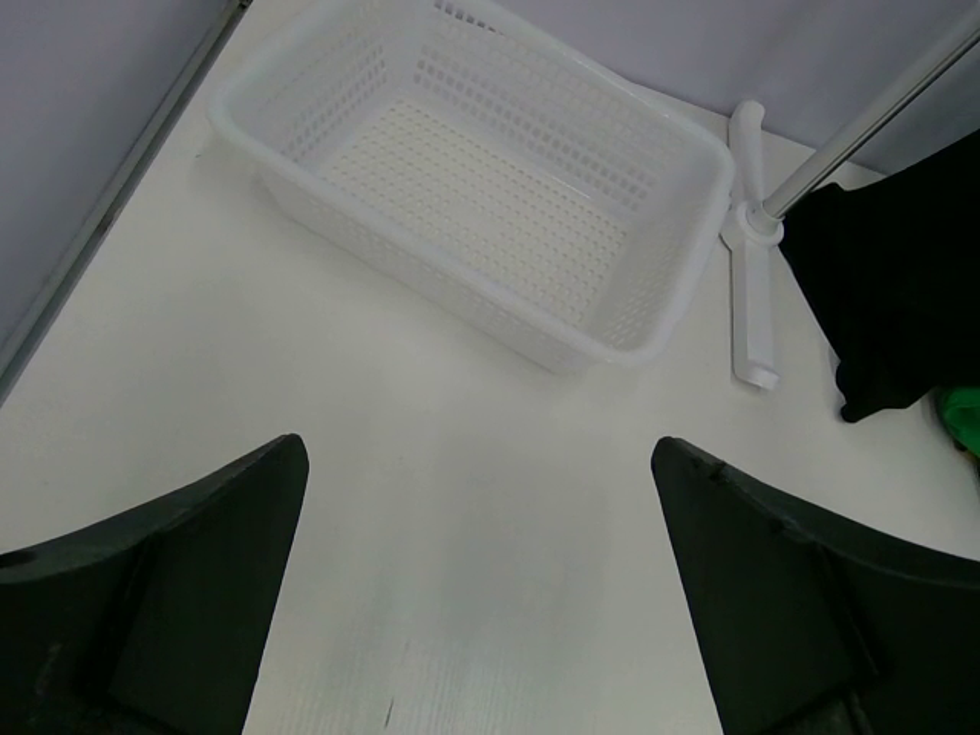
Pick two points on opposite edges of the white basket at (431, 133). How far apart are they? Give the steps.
Physical span ≈ 34.8 cm
Edges: (273, 40), (694, 288)
Apparent span = √((694 − 273)² + (288 − 40)²) = 489 px
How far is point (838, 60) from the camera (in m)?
0.624
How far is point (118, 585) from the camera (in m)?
0.073
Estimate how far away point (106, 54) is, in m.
0.453
